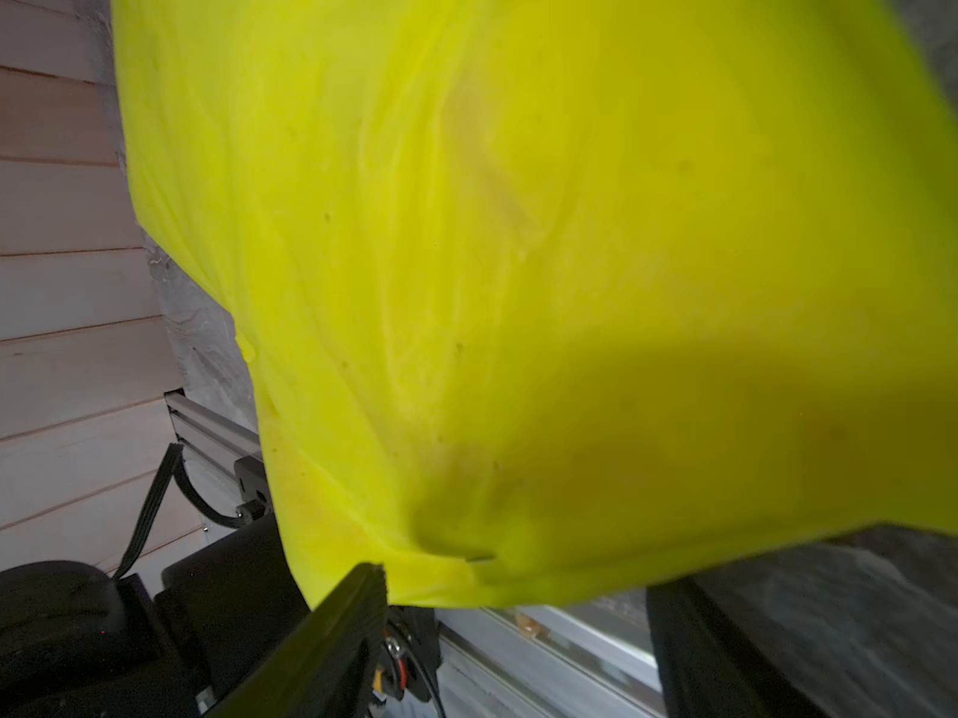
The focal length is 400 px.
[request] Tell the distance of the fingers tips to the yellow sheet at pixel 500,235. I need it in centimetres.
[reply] 7.5 cm
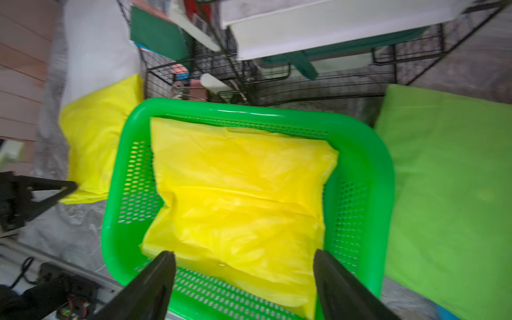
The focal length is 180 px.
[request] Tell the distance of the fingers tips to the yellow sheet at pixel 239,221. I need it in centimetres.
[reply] 17.5 cm
